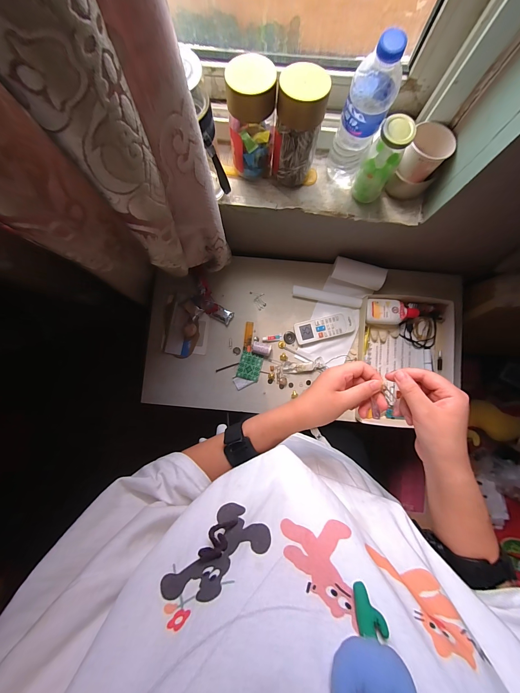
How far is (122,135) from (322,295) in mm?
547

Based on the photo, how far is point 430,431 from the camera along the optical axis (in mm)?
292

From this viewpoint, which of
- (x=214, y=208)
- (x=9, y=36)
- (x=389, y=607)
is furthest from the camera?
(x=214, y=208)

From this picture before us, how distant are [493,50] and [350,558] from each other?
0.61m

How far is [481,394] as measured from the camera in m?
0.91

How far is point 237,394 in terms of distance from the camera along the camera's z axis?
67.5 centimetres

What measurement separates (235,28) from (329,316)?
532 millimetres

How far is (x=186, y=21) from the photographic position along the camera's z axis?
415 millimetres

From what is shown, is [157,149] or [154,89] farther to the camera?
[157,149]

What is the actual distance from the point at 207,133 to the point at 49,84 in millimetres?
272

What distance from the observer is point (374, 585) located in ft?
0.68

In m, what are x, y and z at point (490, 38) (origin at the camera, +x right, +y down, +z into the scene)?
(0.285, -0.383, 0.338)

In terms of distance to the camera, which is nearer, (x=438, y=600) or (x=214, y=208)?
(x=438, y=600)

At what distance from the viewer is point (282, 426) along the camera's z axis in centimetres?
33.9

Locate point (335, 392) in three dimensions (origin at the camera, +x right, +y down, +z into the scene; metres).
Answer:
(0.093, 0.056, 0.337)

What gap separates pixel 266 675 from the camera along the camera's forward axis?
15.4 cm

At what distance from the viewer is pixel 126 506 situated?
29.7 cm

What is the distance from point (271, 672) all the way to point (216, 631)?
37mm

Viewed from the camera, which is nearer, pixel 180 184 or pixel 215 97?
pixel 180 184

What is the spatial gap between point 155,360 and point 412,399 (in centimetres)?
56.8

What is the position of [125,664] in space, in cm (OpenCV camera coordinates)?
(-8.0, 18.8, 16.2)

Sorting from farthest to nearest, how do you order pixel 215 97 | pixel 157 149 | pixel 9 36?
pixel 215 97
pixel 157 149
pixel 9 36

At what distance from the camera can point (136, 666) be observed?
0.16 m
